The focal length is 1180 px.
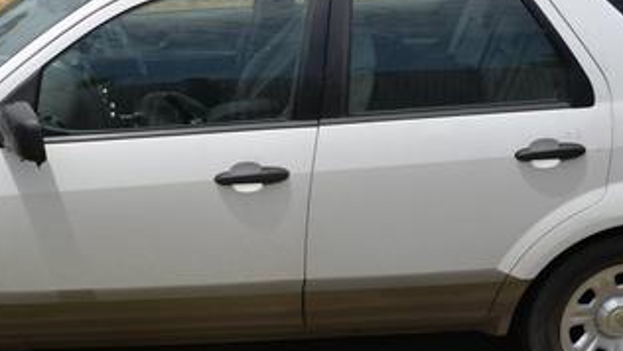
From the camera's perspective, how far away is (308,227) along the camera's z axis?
4.00 m

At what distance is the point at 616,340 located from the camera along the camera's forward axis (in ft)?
14.3

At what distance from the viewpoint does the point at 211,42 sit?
162 inches

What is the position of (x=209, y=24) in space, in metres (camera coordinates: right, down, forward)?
(-0.36, -0.53, 4.14)

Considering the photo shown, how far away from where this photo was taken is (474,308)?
4.25m

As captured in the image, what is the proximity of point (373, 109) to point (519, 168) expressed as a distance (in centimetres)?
53

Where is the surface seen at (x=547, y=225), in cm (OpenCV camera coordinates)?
(81, 17, 412)

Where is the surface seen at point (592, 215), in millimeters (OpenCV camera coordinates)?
(961, 139, 4125)

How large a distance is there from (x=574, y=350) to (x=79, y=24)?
2.10 metres

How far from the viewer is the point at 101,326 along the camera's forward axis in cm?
408

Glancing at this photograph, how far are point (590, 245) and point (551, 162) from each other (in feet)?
1.17

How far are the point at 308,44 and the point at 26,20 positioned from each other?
1141 millimetres

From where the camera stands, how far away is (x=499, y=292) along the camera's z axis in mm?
4219

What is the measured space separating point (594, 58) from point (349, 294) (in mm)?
1176

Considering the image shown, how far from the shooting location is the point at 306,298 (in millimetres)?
4106

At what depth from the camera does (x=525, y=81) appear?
4156 millimetres

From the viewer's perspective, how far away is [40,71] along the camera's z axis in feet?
12.8

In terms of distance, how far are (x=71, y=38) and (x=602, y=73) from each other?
1827mm
